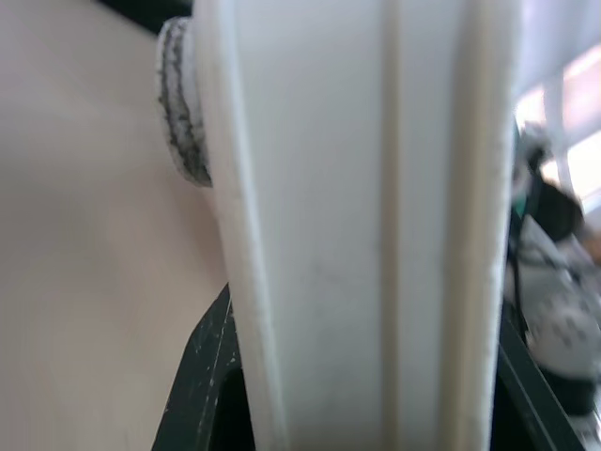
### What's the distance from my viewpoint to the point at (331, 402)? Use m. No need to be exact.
0.06 metres

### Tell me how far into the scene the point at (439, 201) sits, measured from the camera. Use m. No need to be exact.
0.06 metres

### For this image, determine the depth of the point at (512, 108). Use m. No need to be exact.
0.05 metres

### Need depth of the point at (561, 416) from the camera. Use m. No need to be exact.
0.06 metres

